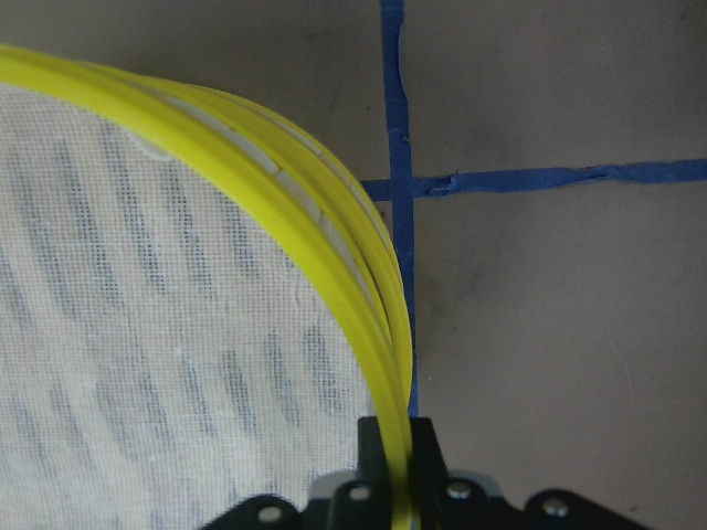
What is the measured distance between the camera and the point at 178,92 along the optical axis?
128 millimetres

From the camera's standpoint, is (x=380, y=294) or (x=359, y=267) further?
(x=380, y=294)

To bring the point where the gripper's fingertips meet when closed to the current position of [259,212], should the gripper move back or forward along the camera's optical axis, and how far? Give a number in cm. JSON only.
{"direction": "back", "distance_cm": 4.9}

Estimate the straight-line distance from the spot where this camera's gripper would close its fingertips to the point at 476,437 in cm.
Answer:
13.0

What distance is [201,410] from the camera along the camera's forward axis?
6.44 inches

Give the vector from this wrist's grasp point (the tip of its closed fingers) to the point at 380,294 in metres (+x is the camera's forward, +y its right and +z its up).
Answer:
(0.014, -0.003, 0.048)

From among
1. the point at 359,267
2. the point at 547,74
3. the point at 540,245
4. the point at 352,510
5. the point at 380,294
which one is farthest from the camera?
the point at 540,245

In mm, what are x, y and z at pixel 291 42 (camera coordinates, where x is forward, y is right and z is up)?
(222, -28, 96)

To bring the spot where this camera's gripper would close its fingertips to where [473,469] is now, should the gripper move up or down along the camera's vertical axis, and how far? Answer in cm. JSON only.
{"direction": "down", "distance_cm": 5.4}

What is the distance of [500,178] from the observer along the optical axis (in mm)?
236

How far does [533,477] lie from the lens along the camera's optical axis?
0.281 metres

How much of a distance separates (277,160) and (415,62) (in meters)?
0.116

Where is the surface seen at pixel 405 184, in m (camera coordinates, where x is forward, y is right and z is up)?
(0.238, 0.023, 0.037)

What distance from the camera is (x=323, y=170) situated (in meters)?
0.188

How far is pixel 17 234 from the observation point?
146mm

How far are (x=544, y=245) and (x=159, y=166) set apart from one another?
178 millimetres

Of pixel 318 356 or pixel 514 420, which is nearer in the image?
pixel 318 356

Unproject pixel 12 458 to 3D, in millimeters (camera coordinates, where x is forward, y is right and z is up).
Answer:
(166, -112, -63)

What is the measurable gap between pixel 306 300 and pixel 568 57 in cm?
16.2

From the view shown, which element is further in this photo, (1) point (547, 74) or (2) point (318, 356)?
(1) point (547, 74)

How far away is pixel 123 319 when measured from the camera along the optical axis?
0.507 feet

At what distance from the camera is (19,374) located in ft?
0.519

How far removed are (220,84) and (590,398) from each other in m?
0.238

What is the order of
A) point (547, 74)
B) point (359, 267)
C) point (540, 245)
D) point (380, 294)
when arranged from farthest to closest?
point (540, 245) → point (547, 74) → point (380, 294) → point (359, 267)

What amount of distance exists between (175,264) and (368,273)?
2.23 inches

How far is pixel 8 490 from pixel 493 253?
0.698 ft

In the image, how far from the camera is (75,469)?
0.551 ft
